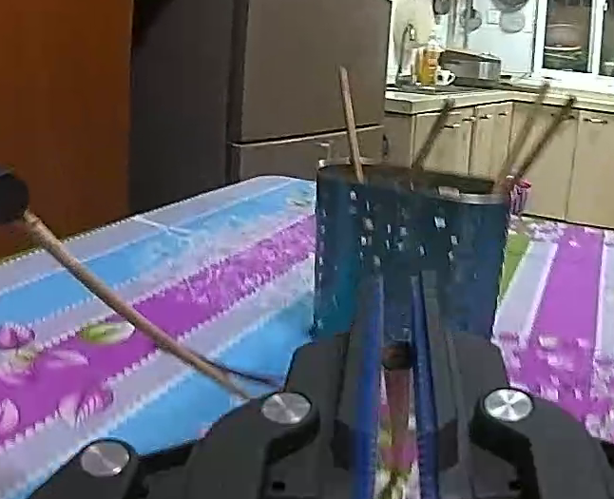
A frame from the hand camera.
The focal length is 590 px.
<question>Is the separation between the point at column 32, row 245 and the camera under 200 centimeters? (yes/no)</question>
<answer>Yes.</answer>
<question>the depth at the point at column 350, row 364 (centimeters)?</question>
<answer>9.5 centimeters.</answer>
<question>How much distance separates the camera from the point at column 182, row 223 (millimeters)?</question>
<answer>743 millimeters.</answer>
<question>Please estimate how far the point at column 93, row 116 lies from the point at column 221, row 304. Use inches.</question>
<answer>29.8 inches.</answer>
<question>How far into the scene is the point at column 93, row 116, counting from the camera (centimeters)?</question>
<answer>112.3 centimeters.</answer>
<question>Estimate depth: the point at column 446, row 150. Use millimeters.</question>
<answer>2254 millimeters.</answer>
